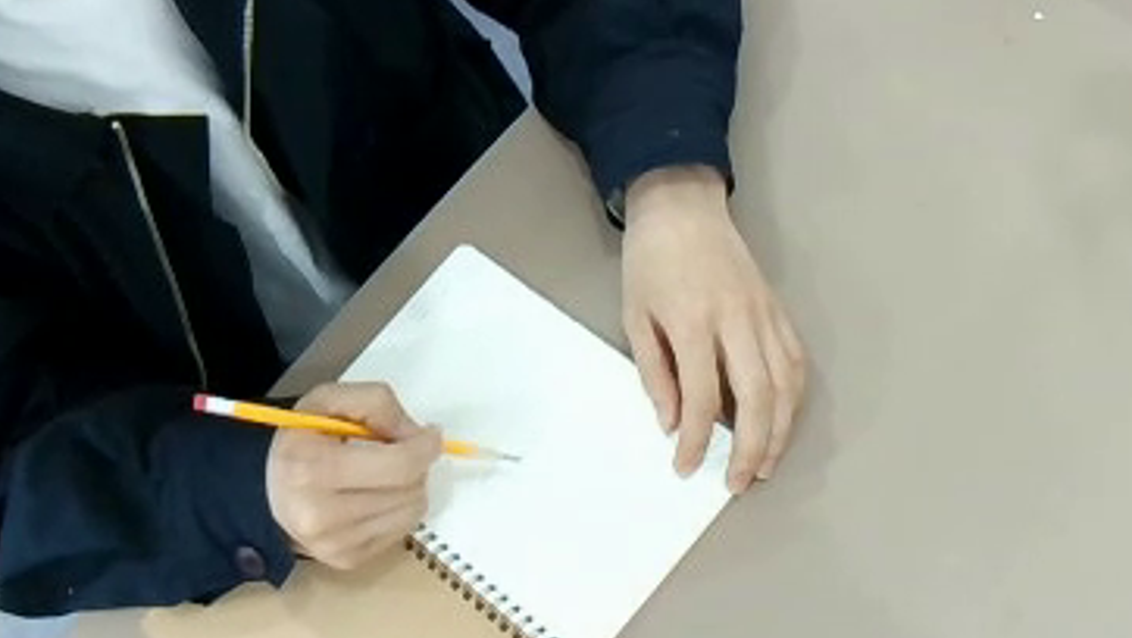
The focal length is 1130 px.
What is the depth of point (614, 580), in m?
0.547
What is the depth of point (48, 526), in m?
0.528
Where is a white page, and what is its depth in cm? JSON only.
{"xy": [576, 530], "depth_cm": 55.9}
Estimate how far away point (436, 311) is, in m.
0.616
